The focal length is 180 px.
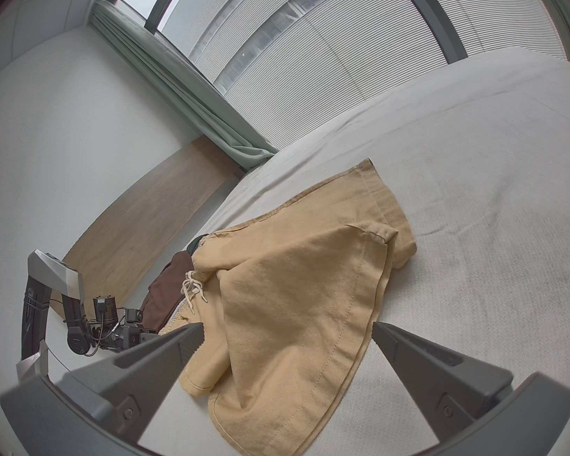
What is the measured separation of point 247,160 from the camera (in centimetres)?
125.6

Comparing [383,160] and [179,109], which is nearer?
[383,160]

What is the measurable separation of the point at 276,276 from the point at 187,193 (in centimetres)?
113.0

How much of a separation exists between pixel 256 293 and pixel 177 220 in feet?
3.367

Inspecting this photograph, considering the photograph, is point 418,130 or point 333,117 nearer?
point 418,130

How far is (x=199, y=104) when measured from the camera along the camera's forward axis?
1.025m

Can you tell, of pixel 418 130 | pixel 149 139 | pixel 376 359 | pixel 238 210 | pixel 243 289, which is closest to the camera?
pixel 376 359

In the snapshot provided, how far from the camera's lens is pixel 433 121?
0.255 metres

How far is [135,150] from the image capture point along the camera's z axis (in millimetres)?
895

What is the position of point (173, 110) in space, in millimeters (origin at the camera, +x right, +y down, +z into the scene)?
(-851, -906, 1112)

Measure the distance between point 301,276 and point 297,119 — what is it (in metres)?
1.195

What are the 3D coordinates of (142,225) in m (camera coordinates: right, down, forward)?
(-0.778, -0.022, 0.834)

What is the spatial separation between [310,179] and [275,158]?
753 mm

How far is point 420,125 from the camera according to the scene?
10.95 inches

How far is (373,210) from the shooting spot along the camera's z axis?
0.618 ft

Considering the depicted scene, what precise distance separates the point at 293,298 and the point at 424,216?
0.153m

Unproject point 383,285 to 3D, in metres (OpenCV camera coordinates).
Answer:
(0.076, 0.044, 0.124)

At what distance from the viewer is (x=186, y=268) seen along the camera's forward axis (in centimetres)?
49.9

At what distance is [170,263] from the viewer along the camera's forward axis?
0.579m

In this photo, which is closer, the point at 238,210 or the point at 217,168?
the point at 238,210

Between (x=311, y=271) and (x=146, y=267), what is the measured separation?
990mm

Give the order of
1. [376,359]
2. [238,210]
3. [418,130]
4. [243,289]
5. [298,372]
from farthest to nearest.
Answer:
[238,210], [418,130], [243,289], [298,372], [376,359]

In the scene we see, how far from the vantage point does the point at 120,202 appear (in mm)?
773
